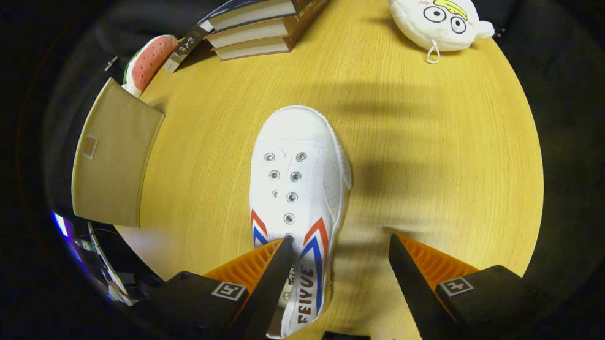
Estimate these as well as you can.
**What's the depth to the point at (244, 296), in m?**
0.072 metres

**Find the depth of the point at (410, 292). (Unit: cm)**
8.1 centimetres

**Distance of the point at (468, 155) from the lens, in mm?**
160 millimetres

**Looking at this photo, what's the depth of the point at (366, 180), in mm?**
195 millimetres

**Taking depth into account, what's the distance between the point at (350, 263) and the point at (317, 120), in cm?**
16.5 centimetres

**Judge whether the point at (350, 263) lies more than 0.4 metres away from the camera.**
no

